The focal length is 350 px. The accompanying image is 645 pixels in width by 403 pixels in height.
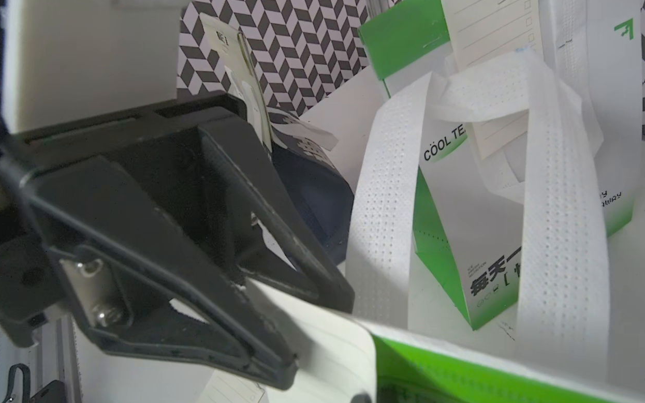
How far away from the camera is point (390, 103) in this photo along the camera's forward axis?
0.166m

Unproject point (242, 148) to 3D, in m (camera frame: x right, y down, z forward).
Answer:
(-0.028, -0.018, 0.131)

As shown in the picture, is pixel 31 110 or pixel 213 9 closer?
pixel 31 110

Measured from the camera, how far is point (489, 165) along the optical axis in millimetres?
253

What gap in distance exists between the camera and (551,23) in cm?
22.9

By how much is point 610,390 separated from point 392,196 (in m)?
0.089

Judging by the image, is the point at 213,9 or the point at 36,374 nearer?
the point at 36,374

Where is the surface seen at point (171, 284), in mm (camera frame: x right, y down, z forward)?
(-42, 22, 102)

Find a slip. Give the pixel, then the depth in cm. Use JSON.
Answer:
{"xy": [313, 366], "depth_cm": 10.9}

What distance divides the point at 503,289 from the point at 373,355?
11.05 inches

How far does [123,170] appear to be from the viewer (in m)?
0.109

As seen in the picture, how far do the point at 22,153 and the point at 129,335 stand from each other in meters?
0.060

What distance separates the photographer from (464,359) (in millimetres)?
72

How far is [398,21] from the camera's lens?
0.211 meters

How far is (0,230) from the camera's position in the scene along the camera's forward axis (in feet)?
0.407

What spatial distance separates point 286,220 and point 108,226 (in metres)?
0.050

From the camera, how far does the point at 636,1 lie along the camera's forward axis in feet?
0.748
